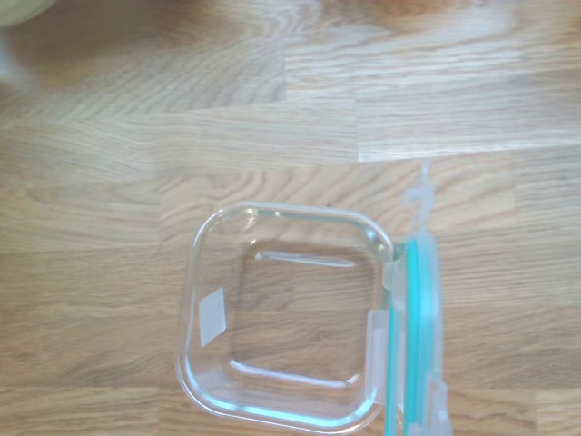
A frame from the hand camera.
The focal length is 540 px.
### From the camera's point of view, is pixel (560, 259) or pixel (29, 246) farther away? Answer in JSON.
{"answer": "pixel (29, 246)"}

### Given pixel (567, 35) and pixel (142, 110), return the one closer to the camera. Answer in JSON.
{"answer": "pixel (567, 35)"}

### What's the depth to the container located at (280, 318) in inches? A rough figure will do. Answer in JSON.
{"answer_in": 15}

### How far would I have to move to get from pixel (567, 35) to the container located at (280, 318) in a straight line in inches? A rough figure will do. Answer in JSON.
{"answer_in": 11}

